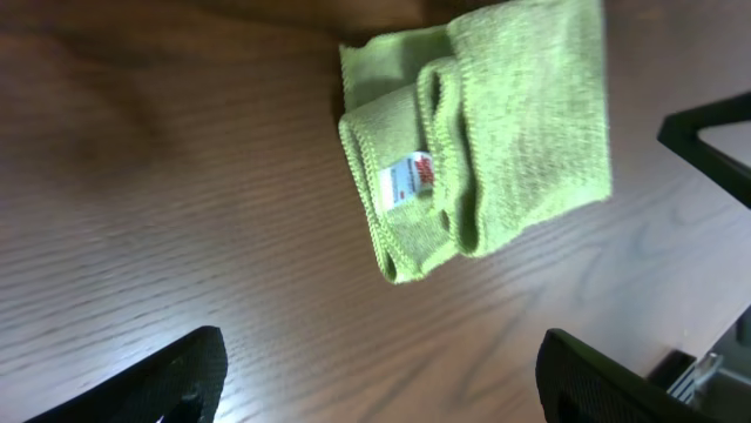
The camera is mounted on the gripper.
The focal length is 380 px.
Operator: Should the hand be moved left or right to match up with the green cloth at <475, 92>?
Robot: right
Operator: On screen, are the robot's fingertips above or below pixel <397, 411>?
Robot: above
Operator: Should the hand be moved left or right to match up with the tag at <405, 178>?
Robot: right
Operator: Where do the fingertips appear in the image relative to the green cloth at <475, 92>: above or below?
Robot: below
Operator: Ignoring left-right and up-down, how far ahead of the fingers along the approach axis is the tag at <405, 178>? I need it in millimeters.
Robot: about 97 millimeters
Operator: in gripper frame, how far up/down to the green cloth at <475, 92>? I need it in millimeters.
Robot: 46 millimeters up
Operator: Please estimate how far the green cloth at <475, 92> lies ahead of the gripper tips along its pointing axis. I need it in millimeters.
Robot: about 102 millimeters
